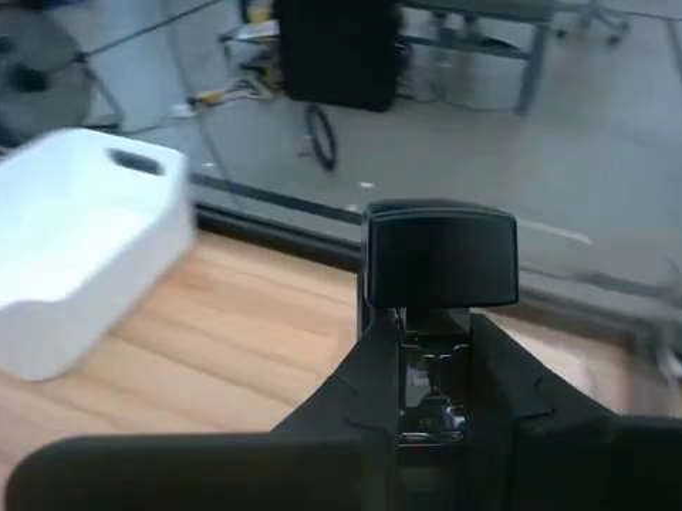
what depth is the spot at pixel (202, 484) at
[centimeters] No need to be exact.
About 4 centimeters from the camera.
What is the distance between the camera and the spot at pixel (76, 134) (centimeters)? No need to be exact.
That's 43 centimeters.
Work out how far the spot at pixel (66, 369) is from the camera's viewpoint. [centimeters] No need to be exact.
Its depth is about 34 centimeters.
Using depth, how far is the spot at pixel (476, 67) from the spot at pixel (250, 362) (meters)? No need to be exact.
It comes to 2.92 meters.
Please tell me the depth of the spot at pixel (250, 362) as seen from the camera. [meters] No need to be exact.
0.34 meters, roughly.
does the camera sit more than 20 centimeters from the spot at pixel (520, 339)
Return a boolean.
True
